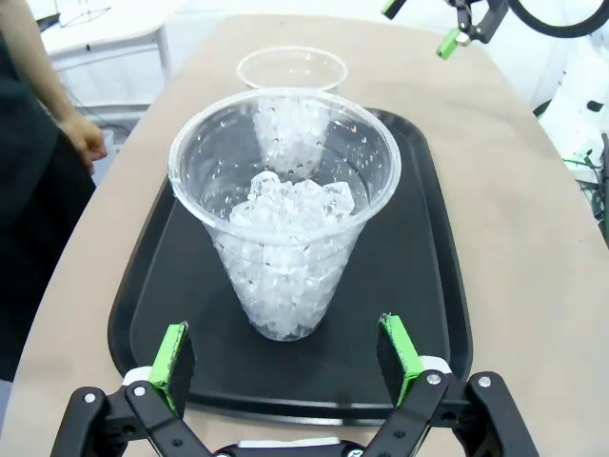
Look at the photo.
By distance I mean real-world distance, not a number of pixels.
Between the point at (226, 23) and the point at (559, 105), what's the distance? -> ~72.7cm.
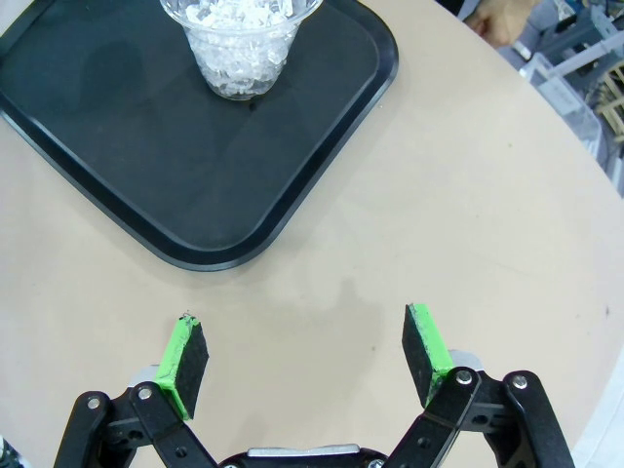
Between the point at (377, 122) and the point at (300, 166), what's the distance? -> ~7.7cm.
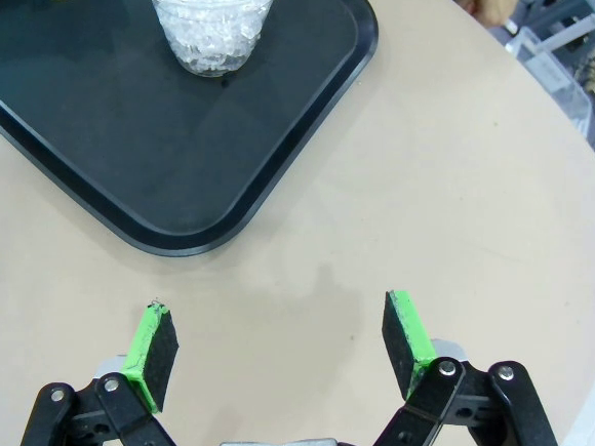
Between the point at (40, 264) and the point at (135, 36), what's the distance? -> ~19.0cm.
